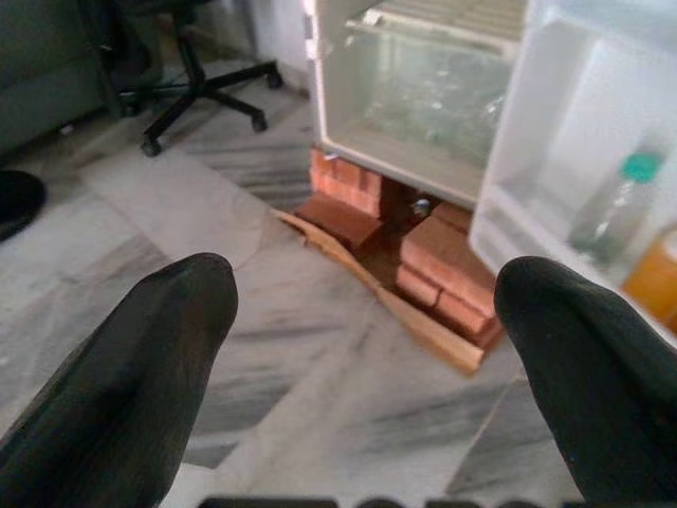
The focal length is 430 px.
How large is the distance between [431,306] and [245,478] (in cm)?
44.5

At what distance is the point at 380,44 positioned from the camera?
0.84m

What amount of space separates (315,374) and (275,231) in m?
0.40

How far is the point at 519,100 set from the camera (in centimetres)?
47.6

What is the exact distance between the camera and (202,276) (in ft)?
0.28

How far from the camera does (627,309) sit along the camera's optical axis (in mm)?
70

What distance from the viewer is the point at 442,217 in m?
0.82

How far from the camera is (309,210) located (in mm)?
1030

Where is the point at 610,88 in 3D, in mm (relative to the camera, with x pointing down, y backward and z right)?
(-173, -446, 282)

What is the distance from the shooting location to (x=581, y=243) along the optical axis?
0.51 meters

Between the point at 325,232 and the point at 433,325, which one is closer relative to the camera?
the point at 433,325

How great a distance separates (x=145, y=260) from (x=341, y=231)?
1.563 ft

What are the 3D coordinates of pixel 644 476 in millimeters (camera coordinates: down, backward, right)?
(31, -60, 43)

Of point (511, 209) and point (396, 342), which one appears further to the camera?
point (396, 342)

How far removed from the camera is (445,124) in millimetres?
820

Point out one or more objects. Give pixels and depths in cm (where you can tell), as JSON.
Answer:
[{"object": "black office chair", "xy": [191, 73]}, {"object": "wooden plank", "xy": [383, 297], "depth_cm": 88.9}, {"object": "teal cap", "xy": [641, 167], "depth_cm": 41.6}]

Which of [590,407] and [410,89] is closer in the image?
[590,407]

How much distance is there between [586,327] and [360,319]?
0.84 m
